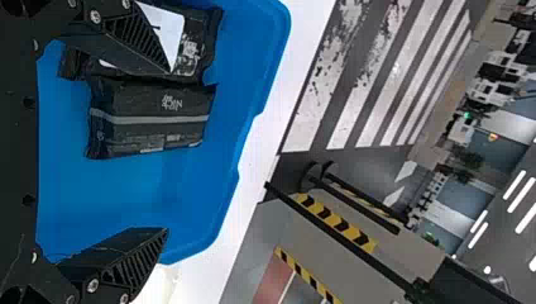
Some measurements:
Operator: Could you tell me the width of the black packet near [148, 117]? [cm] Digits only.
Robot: 7.0
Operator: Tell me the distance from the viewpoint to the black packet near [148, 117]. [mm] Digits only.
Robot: 264
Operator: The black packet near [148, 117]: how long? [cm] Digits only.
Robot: 11.7
